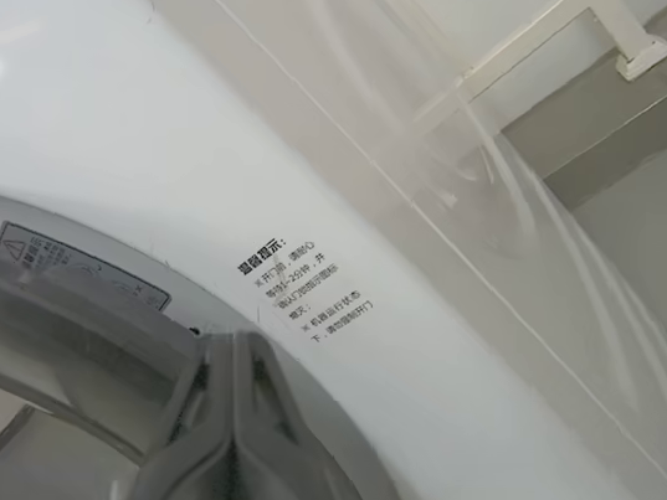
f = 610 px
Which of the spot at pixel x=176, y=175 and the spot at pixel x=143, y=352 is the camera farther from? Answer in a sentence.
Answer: Depth comparison of the spot at pixel x=176, y=175 and the spot at pixel x=143, y=352: the farther is the spot at pixel x=176, y=175.
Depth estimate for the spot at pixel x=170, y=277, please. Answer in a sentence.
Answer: The z-distance from the camera to the spot at pixel x=170, y=277 is 20.4 centimeters.
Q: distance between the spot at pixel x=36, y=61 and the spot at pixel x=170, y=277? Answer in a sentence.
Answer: The estimated distance from the spot at pixel x=170, y=277 to the spot at pixel x=36, y=61 is 8.4 centimeters.
